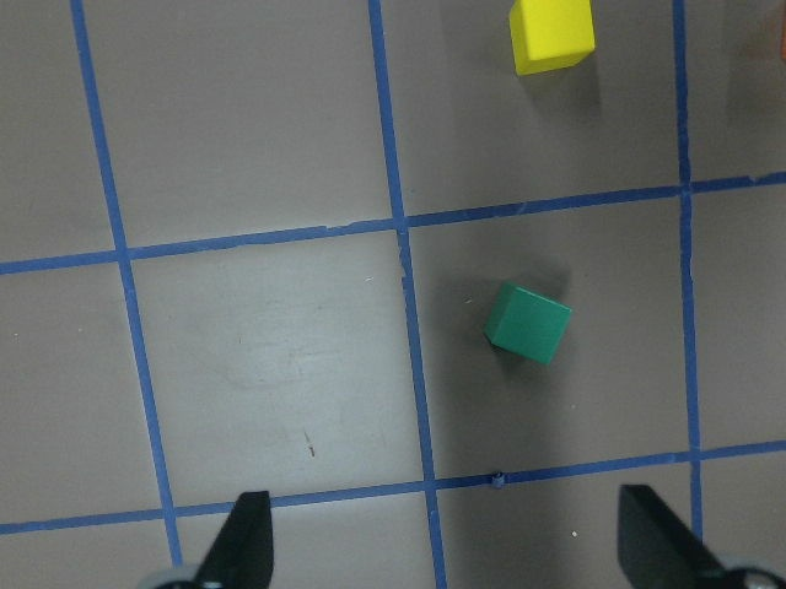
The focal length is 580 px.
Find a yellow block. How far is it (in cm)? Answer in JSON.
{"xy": [553, 33], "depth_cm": 40.7}
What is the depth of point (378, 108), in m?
0.464
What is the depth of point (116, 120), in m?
0.465
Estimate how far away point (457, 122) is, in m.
0.467
